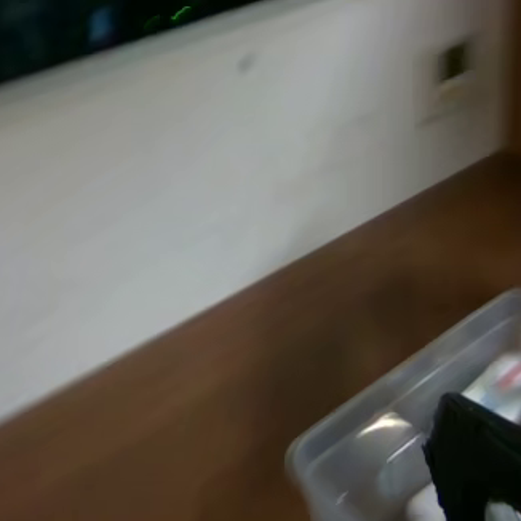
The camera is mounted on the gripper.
Prompt: Should the arm shift up or down, in the image from its camera, to be aimed at the container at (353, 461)?
Response: It has to go down to point at the container.

Prompt: Checking alignment with the container: does the arm go left or right?
Response: Easy: right.

Prompt: Is the gripper going to be short of the container even after moving 170 millimetres in the direction it points? Yes or no?
Response: Yes

